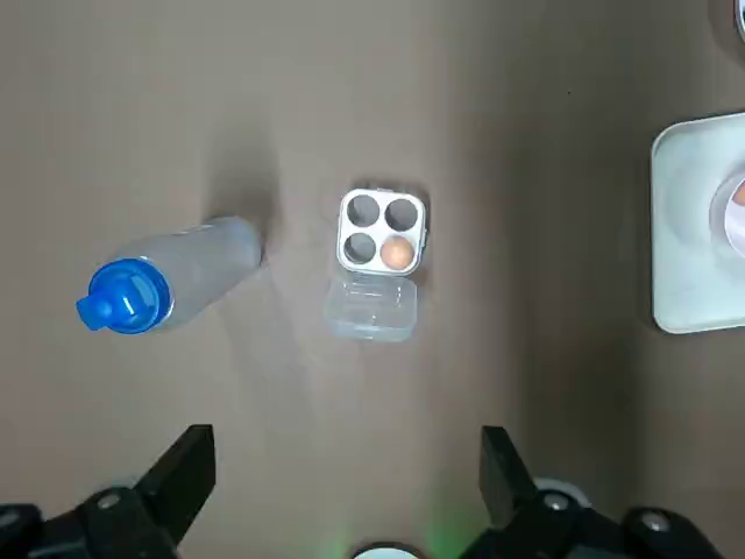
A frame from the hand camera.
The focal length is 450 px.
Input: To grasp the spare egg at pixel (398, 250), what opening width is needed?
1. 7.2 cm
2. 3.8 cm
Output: 2. 3.8 cm
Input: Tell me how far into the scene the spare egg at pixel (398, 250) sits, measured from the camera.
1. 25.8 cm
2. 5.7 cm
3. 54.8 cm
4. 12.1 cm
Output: 3. 54.8 cm
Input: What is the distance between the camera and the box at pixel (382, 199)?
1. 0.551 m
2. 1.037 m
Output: 1. 0.551 m
